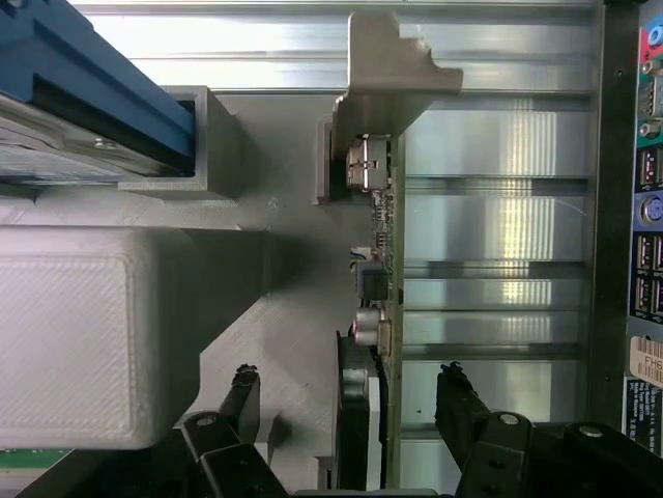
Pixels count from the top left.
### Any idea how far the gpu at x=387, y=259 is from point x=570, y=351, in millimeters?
Roughly 134 mm in a straight line.

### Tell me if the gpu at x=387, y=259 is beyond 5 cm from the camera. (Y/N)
Y

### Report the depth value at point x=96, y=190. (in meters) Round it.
It's about 0.19 m away.

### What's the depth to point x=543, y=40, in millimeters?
Depth: 187 mm.

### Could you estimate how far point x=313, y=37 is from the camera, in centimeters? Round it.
Maybe 19 cm.

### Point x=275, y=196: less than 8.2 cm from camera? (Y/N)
N

